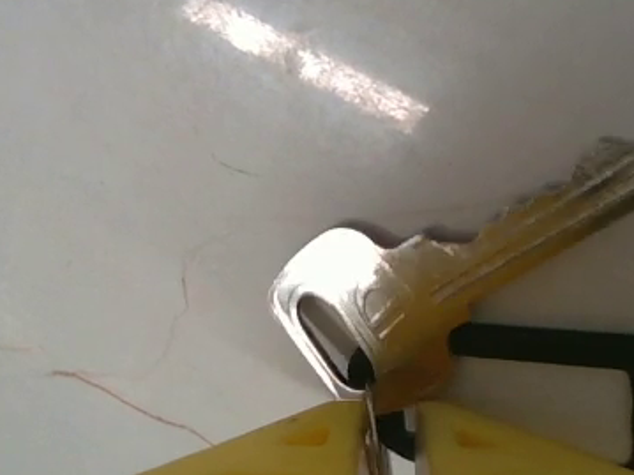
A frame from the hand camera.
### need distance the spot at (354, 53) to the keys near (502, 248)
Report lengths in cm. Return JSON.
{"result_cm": 2.8}

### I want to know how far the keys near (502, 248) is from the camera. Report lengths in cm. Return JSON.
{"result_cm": 7.8}

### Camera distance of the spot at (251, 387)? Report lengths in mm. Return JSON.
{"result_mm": 108}

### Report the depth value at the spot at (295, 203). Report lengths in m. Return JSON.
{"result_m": 0.089}

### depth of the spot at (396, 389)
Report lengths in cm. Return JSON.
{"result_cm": 9.4}

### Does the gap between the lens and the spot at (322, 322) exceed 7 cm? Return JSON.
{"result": true}

